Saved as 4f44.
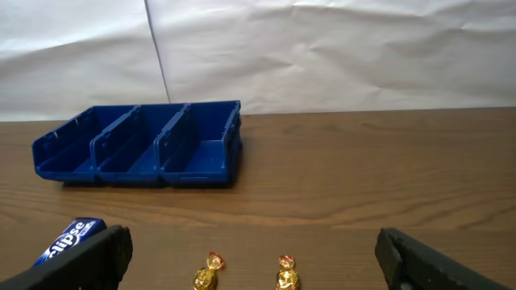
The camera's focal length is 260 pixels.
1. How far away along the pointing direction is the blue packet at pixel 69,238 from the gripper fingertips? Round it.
13 cm
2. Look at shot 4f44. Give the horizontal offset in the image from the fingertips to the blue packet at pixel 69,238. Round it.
21 cm to the left
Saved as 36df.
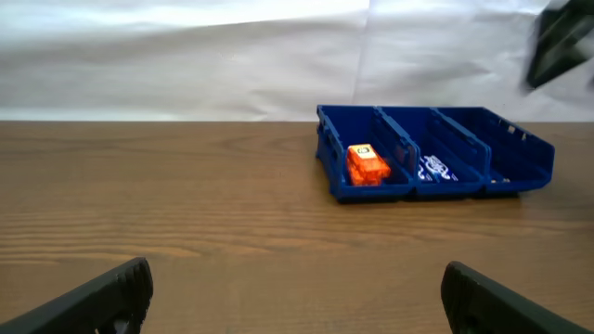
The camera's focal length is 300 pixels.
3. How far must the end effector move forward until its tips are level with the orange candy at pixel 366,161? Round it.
30 cm
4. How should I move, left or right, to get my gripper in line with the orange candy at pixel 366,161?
Right
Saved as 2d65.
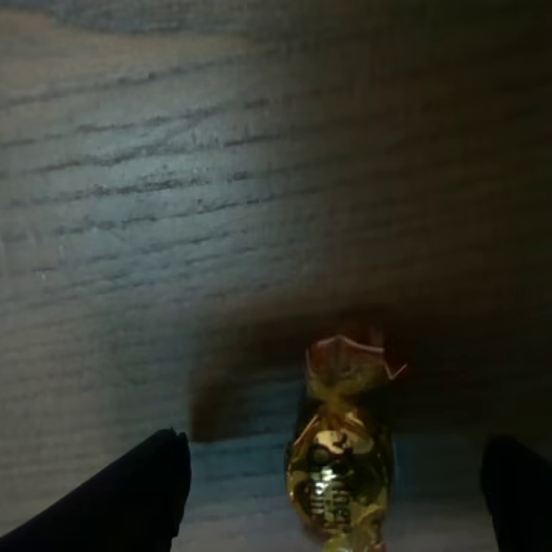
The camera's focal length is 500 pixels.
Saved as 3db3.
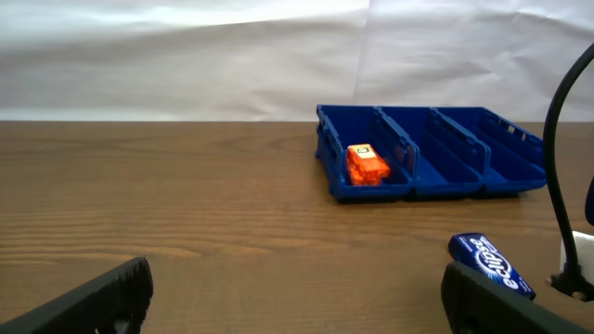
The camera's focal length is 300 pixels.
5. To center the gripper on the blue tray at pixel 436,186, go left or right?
Right
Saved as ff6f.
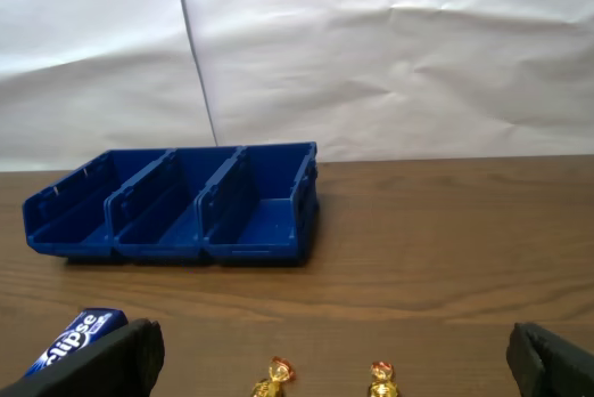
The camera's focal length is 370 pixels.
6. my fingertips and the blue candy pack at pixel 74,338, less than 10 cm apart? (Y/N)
N
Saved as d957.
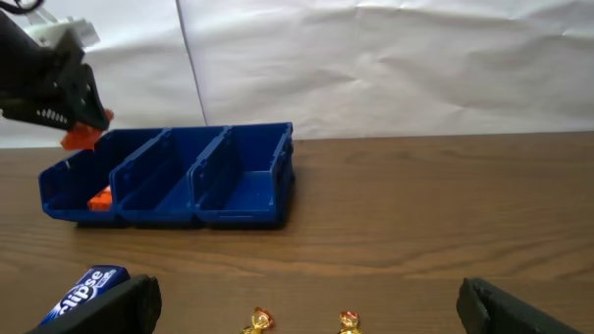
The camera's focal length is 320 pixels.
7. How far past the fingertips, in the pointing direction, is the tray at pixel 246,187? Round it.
34 cm
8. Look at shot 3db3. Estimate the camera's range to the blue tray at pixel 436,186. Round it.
38 cm
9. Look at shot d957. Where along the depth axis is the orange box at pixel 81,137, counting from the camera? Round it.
39 cm
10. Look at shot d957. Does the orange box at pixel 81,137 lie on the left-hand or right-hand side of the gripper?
Left
